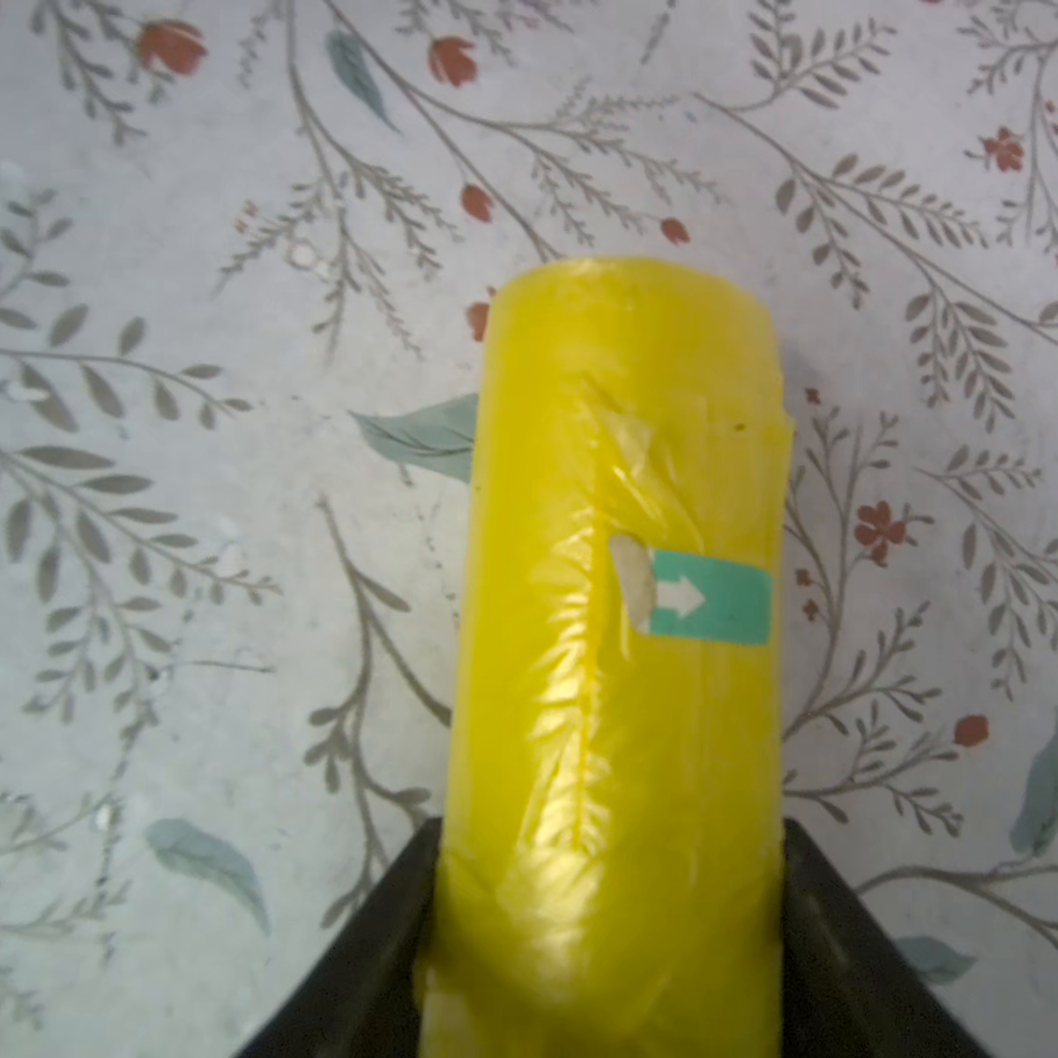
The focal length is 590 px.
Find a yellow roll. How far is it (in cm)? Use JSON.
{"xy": [621, 549], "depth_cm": 7.9}
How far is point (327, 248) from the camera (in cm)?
11.7
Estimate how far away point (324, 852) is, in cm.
10.2
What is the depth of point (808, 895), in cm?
7.6
